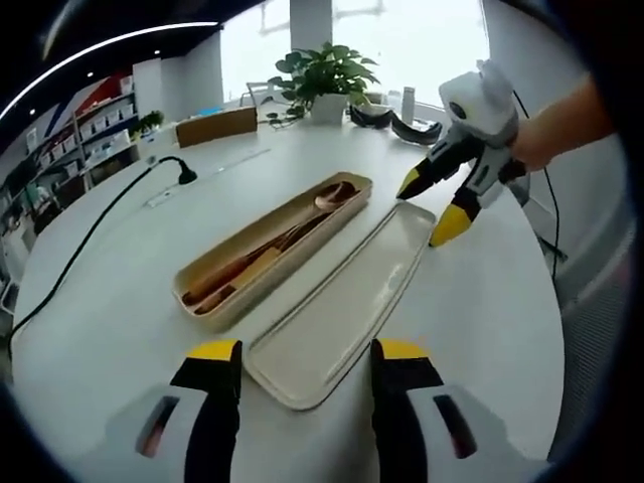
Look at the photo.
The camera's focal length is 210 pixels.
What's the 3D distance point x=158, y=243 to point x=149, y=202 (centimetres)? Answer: Just about 14.7 centimetres.
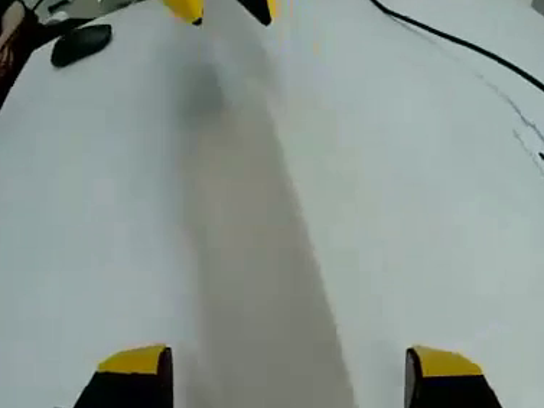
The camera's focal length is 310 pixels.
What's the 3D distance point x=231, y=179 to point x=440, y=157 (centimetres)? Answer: Just about 15.4 centimetres.
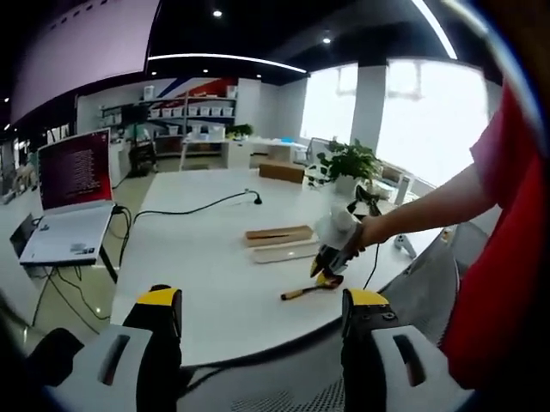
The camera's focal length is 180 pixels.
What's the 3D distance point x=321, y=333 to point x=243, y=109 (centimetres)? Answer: Just about 621.9 centimetres.
